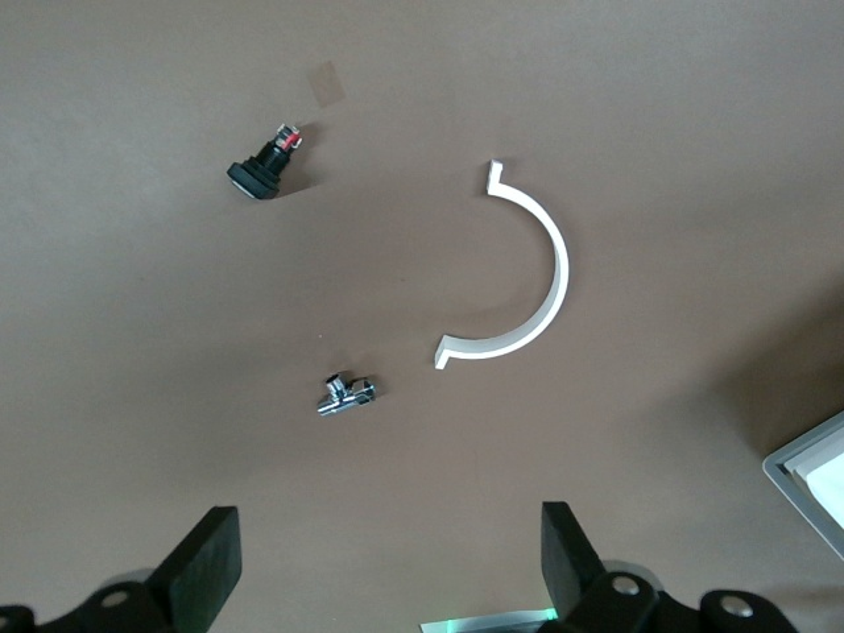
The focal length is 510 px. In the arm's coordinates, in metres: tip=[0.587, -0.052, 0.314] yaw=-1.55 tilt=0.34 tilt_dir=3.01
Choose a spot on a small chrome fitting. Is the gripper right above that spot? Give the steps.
Small chrome fitting: at (347, 392)
Going straight down, the gripper lands at: (432, 243)
Offset right in the image ≈ -0.087 m
Offset up in the image ≈ -0.146 m
Image right, in the arm's axes = (cos(yaw), sin(yaw)) = (cos(-1.55), sin(-1.55)) = (0.021, -1.000)
Image up, in the arm's axes = (-sin(yaw), cos(yaw)) = (1.000, 0.021)
Move = offset right · image right + offset up · image up = -0.087 · (0.021, -1.000) + (-0.146) · (1.000, 0.021) = (-0.148, 0.084) m
New position = tip + move = (0.587, -0.052) + (-0.148, 0.084) = (0.439, 0.032) m
Distance to move = √((-0.148)² + 0.084²) = 0.170 m
Lined up (within 0.02 m)? 0.170 ≥ 0.02, so no
